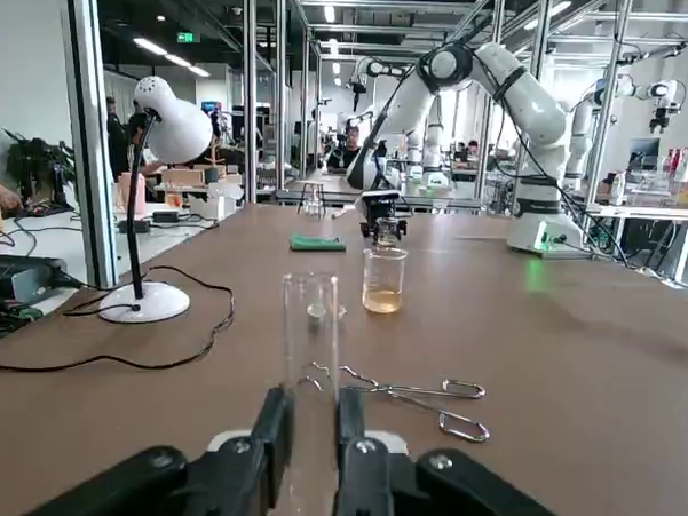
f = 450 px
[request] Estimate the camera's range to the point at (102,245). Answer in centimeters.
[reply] I'd estimate 78.0 cm.
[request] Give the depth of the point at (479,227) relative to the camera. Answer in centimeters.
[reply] Depth: 165.3 cm.
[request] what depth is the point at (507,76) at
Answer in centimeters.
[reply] Its depth is about 115.3 cm.
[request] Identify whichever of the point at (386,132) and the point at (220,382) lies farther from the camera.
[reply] the point at (386,132)
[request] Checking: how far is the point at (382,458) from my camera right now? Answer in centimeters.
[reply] Its depth is about 10.3 cm.
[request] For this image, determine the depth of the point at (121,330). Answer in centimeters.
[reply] Maybe 63.8 cm.
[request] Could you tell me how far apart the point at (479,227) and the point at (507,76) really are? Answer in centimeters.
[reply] 61.9 cm or so.
